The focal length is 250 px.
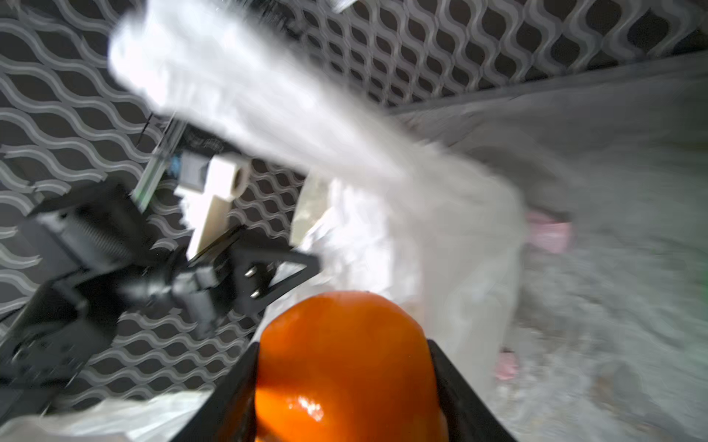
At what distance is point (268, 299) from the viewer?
0.760 feet

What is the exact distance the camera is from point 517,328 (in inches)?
12.72

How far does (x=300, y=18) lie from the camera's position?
0.563 m

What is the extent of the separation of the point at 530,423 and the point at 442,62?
0.558 meters

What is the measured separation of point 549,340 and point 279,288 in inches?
12.85

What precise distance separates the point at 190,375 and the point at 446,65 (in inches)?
36.76

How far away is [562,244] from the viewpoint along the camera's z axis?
1.060 ft

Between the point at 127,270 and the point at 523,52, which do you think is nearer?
the point at 127,270

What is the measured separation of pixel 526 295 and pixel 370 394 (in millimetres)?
363

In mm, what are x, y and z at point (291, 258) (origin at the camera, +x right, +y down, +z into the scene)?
(-47, 36, 225)

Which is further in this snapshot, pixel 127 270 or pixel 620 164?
pixel 620 164

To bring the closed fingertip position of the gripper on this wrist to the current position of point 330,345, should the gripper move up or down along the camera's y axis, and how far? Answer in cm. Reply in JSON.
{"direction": "up", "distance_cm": 1.8}

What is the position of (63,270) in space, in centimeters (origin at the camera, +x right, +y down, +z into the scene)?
(-22.1, 4.0, 19.5)

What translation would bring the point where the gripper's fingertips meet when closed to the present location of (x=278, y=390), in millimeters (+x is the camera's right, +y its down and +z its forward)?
(-18, -8, -30)

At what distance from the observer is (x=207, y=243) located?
8.68 inches

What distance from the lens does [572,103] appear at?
0.374 m

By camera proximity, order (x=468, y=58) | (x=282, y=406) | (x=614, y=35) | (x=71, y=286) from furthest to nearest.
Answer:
(x=468, y=58) → (x=614, y=35) → (x=71, y=286) → (x=282, y=406)

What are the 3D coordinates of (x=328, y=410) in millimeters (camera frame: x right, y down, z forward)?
(-3, 44, 60)

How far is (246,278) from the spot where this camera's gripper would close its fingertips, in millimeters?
153

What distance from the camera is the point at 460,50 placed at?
0.464m

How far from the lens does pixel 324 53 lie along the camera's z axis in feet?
2.061

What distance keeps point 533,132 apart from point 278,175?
601mm

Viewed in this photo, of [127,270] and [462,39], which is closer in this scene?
[127,270]

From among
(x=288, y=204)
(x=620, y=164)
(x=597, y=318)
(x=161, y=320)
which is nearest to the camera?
(x=597, y=318)

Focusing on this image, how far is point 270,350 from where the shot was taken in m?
0.072

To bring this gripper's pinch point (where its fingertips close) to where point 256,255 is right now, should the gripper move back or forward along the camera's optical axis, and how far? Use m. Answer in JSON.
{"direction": "forward", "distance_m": 0.122}

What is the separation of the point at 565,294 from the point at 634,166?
0.168 m
